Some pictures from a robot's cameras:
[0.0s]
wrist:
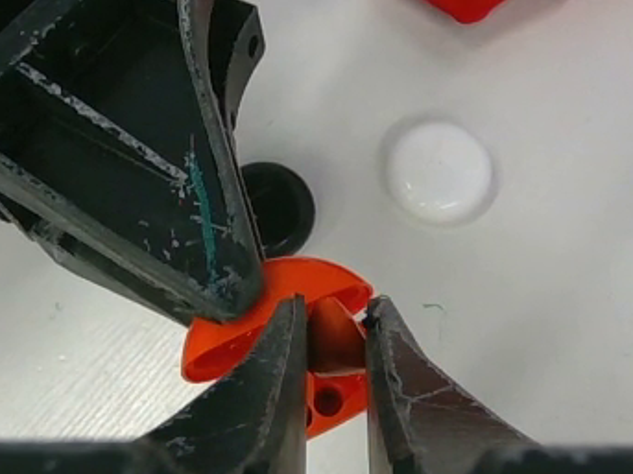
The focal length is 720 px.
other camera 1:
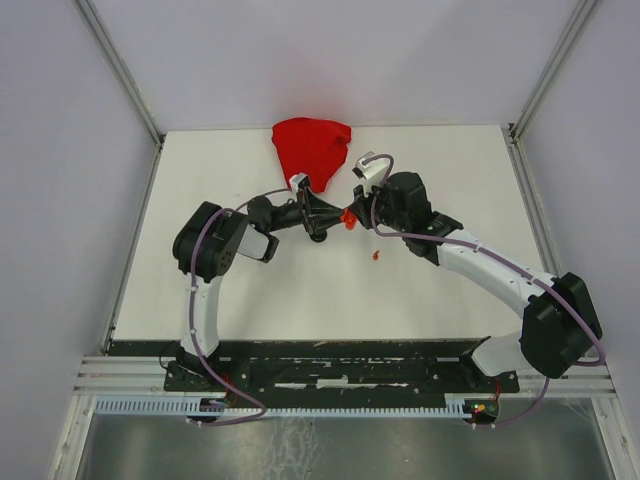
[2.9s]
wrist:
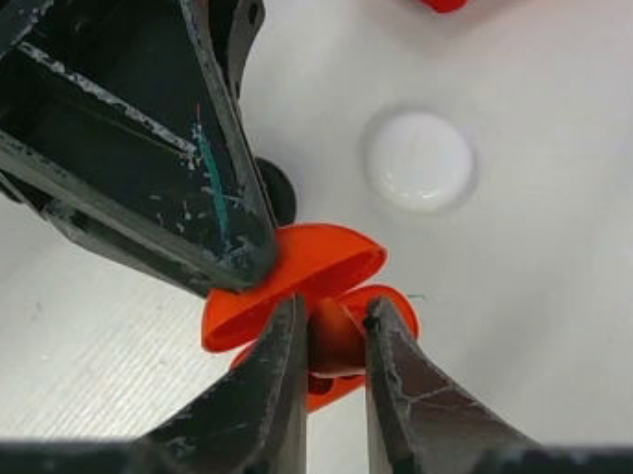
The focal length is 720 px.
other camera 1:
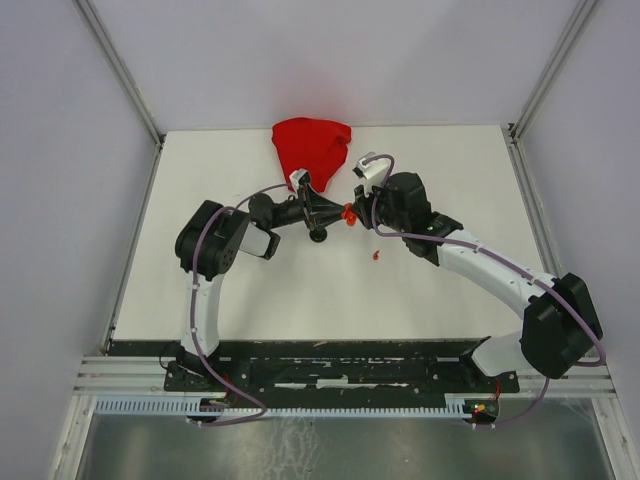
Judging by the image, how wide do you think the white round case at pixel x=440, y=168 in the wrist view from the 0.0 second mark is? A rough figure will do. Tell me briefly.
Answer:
Something like 5 centimeters.
